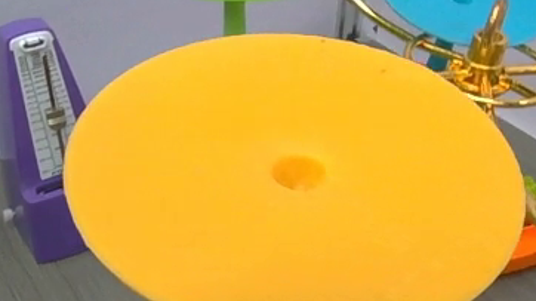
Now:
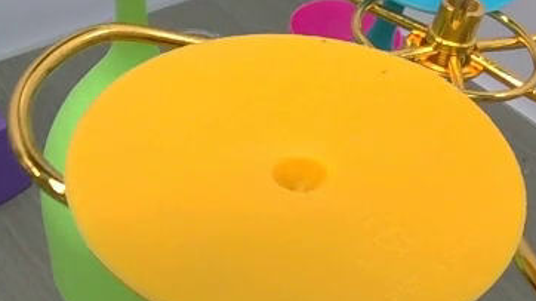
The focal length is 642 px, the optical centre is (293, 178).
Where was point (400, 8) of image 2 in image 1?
[449, 45]
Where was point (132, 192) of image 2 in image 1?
moved
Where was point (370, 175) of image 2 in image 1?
moved
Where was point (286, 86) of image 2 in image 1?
moved
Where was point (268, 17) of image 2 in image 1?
hidden
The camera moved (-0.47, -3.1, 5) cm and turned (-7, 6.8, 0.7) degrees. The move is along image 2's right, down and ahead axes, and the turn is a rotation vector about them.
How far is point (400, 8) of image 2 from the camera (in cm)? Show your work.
Match in image 1: (449, 45)
Lens distortion: small
With the camera's turn undone = (449, 45) rotated by (7, -6.8, -0.7) degrees = (372, -37)
Disparity in y = -37 - 8 = -45 px
Pixels from centre = -37 - 178 = -215 px
Depth = (focal length · move down - pixels from centre · move ahead) / disparity = (642 · (-3.1) - (-215) · 5) / (-45) = (-1990.2 - (-1075)) / (-45) = -915.2 / (-45) = 20.3 cm
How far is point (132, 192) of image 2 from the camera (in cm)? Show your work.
Match in image 1: it moved, so can't triangulate
Estimated depth ≈ 9.6 cm
